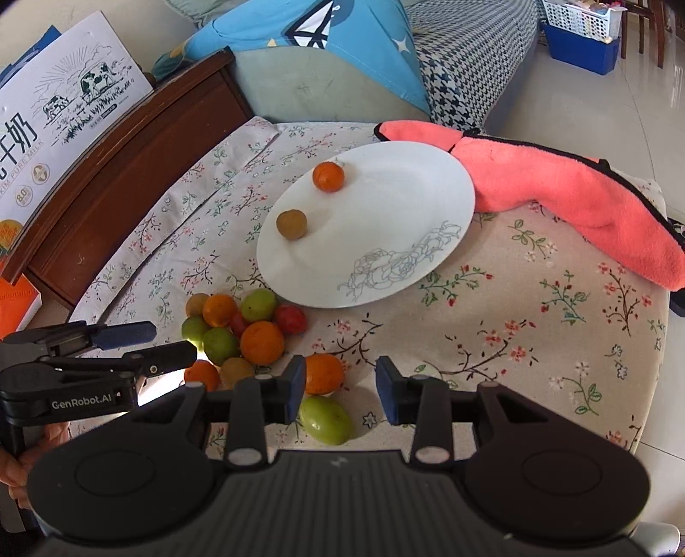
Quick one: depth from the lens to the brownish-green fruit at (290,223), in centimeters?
The depth is 28.7 cm.
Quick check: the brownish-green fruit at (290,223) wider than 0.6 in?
yes
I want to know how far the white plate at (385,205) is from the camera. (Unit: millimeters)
It's about 282 mm away.
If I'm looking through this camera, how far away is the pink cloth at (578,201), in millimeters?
186 mm or so.
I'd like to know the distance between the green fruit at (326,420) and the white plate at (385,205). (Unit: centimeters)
About 19.3 cm.
